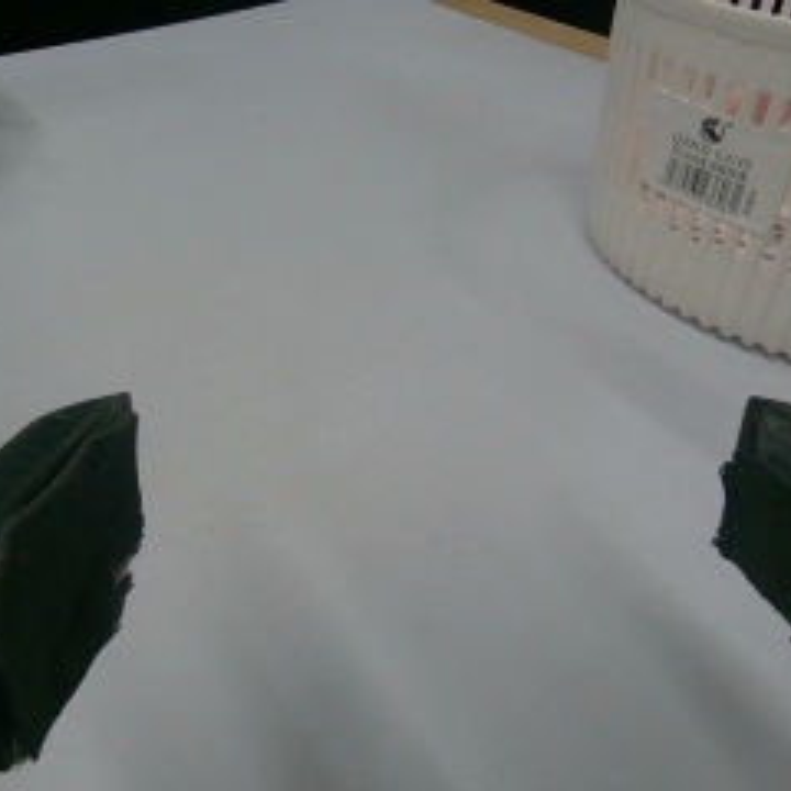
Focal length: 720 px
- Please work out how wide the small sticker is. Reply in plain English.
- 26 mm
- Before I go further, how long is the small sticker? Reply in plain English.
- Approximately 45 mm.
